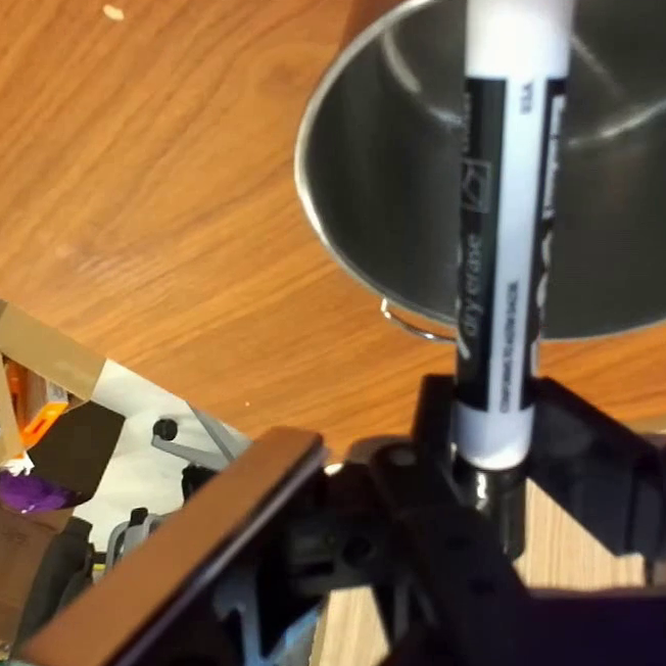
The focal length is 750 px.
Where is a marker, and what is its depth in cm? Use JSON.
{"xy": [520, 10], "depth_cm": 11.9}
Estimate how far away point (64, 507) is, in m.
2.164
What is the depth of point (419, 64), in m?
0.199
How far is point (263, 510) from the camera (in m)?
0.108
